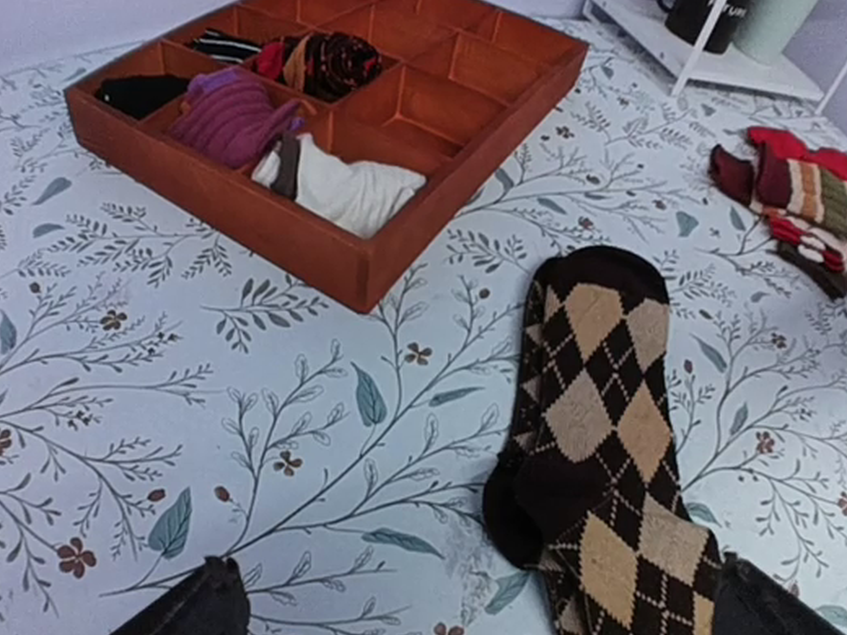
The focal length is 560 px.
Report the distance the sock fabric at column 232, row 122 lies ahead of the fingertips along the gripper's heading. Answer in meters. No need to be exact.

0.24 meters in the pointing direction.

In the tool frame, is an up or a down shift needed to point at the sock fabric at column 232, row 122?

For pointing at the sock fabric at column 232, row 122, the required vertical shift in the tool frame is up.

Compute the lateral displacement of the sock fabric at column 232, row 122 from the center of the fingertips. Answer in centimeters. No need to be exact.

14 centimeters to the left to line up with the sock fabric at column 232, row 122.

